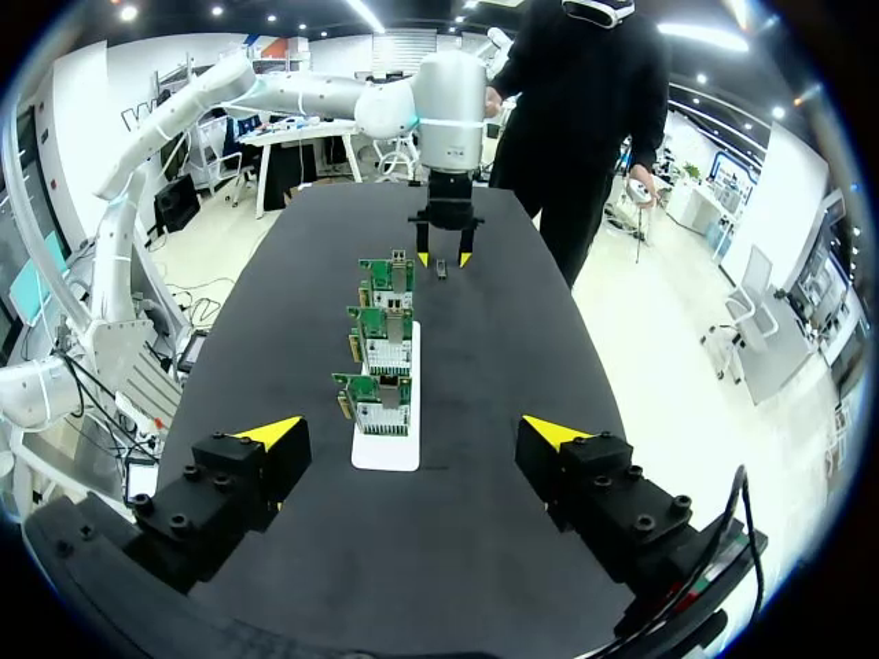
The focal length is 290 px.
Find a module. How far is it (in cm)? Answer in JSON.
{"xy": [377, 401], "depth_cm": 24.7}
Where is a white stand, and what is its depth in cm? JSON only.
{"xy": [377, 452], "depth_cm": 31.6}
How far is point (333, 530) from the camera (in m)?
0.250
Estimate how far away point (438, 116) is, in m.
0.329
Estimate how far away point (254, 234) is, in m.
2.079
